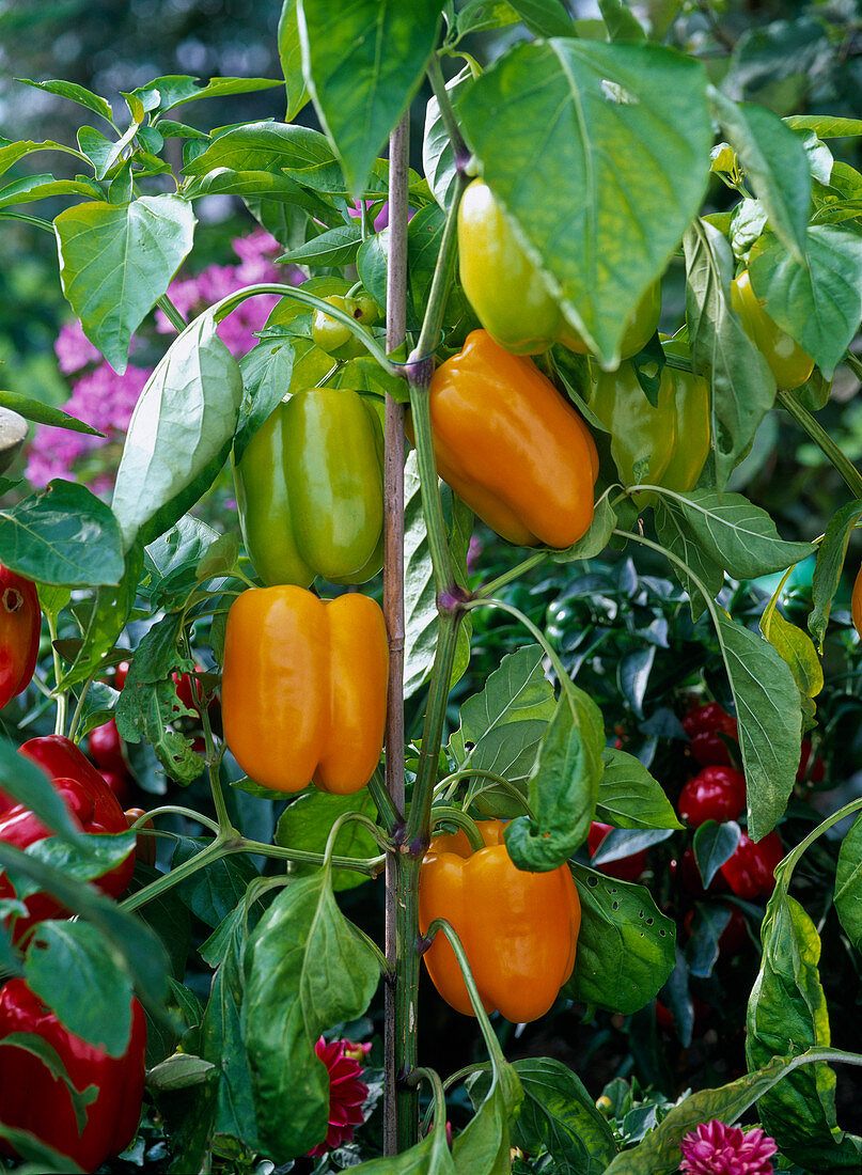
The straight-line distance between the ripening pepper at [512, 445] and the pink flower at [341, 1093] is 40 centimetres.
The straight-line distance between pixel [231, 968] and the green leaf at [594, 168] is 41 centimetres.
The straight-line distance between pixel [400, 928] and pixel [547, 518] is 22 centimetres.
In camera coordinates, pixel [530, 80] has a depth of 63 centimetres.
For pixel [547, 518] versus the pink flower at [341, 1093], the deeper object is the pink flower at [341, 1093].
